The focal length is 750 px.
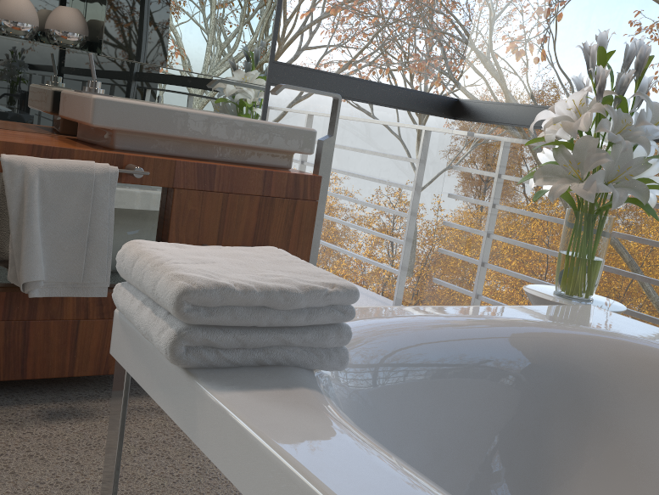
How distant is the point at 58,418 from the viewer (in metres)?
2.01

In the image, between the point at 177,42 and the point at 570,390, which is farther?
the point at 177,42

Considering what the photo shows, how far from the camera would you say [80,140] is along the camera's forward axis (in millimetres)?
2367

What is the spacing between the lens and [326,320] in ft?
3.78

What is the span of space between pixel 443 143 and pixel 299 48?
1957 centimetres

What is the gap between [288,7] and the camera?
17.1 ft

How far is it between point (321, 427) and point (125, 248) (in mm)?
512

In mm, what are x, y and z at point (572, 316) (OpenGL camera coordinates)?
(601, -170, -1857)

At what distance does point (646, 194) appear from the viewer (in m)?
2.09

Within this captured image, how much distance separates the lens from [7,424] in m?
1.93

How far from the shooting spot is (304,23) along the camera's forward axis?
927 inches

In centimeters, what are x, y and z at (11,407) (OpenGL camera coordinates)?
(-86, -43, -204)

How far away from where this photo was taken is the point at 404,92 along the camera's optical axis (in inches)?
126

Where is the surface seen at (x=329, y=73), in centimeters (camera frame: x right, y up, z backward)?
(0, 69, -298)

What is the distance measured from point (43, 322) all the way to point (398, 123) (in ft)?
22.6

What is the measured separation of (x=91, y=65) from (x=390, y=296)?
5435cm

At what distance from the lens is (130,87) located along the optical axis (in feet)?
8.35

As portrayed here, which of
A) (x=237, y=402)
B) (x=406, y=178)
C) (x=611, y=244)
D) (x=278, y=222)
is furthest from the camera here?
(x=611, y=244)

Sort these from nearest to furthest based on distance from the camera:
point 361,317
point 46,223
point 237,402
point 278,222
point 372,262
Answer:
point 237,402, point 361,317, point 46,223, point 278,222, point 372,262

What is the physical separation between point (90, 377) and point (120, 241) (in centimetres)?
46

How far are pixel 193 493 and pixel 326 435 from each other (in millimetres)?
940

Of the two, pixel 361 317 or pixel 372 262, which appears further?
pixel 372 262

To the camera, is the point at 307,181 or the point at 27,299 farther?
the point at 307,181
